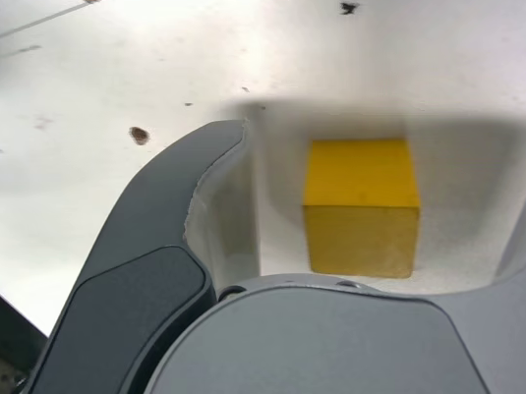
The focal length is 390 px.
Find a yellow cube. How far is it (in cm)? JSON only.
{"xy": [362, 204], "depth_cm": 13.3}
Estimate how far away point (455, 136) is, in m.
0.15
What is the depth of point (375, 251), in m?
0.14
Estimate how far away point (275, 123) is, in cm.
16.5
